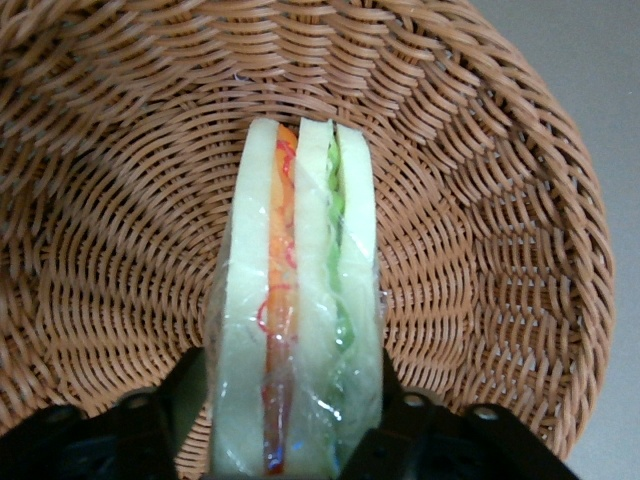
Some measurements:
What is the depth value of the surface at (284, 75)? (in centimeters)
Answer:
16.5cm
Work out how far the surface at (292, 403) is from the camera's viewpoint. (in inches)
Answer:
4.5in
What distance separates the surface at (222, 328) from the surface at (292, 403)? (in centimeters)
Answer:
3.1cm
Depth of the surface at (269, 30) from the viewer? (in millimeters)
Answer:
148mm
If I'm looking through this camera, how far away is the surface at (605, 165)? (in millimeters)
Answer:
204mm
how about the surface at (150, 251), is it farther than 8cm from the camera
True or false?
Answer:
true
